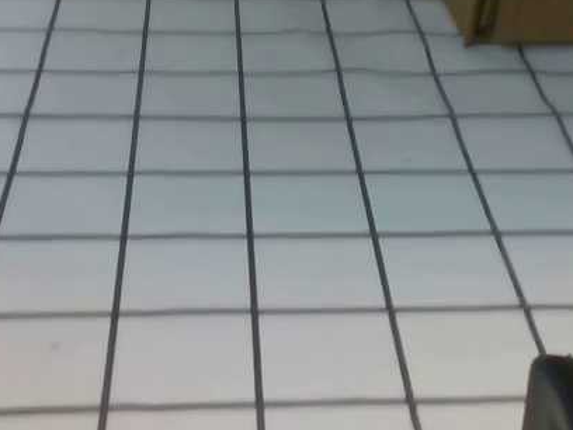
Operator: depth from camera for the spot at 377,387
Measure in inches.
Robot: 10.7in
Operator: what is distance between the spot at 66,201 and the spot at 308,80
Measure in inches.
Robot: 5.4in
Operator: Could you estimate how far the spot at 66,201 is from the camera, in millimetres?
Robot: 334mm
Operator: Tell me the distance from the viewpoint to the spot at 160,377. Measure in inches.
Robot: 10.6in
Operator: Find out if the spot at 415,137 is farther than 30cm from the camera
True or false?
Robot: True
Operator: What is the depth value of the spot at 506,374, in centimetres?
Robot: 27.7cm
